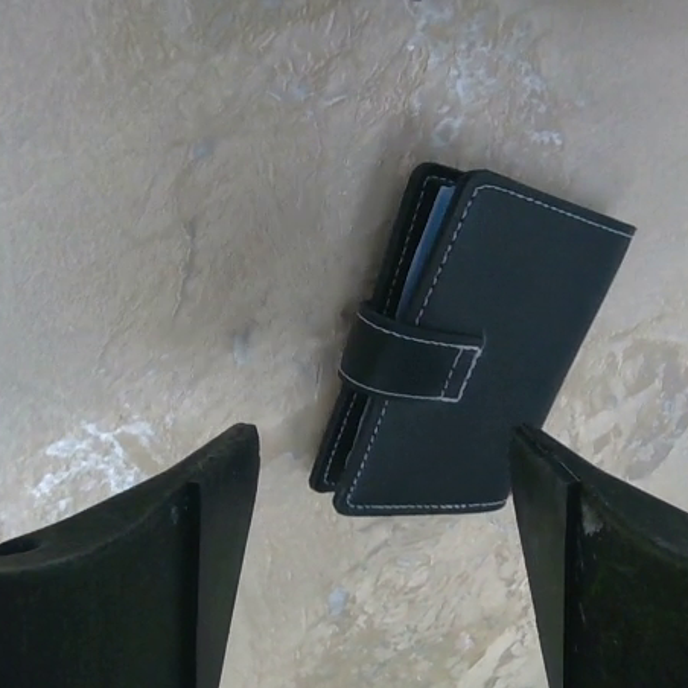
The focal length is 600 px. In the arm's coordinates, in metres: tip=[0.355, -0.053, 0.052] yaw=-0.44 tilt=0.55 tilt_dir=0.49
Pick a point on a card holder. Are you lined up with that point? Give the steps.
Card holder: pixel (498, 270)
Going straight down, the gripper lands at: (363, 405)
Offset right in the image ≈ 0.037 m
Offset up in the image ≈ 0.035 m
Image right, in the arm's axes = (cos(yaw), sin(yaw)) = (cos(-0.44), sin(-0.44)) = (0.905, -0.426)
Image up, in the arm's axes = (-sin(yaw), cos(yaw)) = (0.426, 0.905)
Move = offset right × image right + offset up × image up = 0.037 × (0.905, -0.426) + 0.035 × (0.426, 0.905) = (0.048, 0.016) m
New position = tip + move = (0.355, -0.053) + (0.048, 0.016) = (0.403, -0.037) m
Length of the move = √(0.048² + 0.016²) = 0.051 m
Lined up (within 0.02 m)? 0.051 ≥ 0.02, so no
